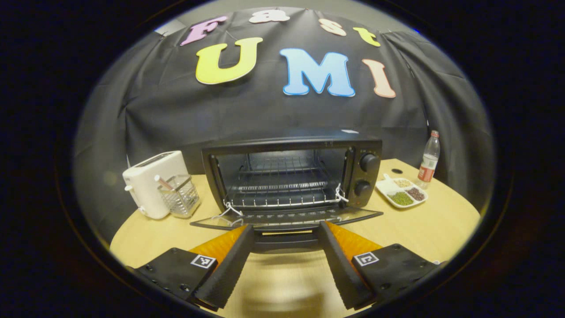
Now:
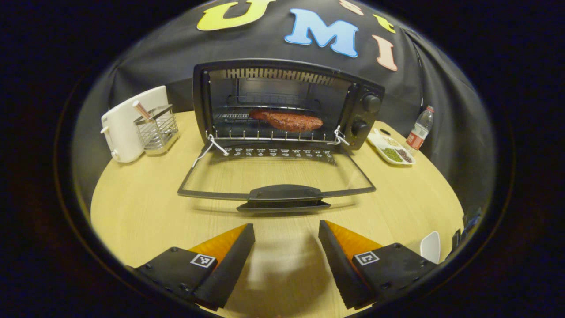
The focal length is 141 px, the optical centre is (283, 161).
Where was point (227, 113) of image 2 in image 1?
[239, 186]
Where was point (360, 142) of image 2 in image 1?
[365, 200]
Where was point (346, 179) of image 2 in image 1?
hidden
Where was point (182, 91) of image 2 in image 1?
[198, 153]
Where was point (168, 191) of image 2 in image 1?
hidden
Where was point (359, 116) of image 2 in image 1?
[360, 178]
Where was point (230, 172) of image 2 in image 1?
hidden
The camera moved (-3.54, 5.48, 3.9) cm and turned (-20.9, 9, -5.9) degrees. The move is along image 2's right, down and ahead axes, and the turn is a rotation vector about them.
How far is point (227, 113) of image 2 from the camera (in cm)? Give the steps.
Match in image 1: (239, 186)
Lens distortion: too large to triangulate
Depth ~ 30.5 cm
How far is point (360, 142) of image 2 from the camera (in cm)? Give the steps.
Match in image 1: (365, 200)
Lens distortion: too large to triangulate
Depth ~ 28.3 cm
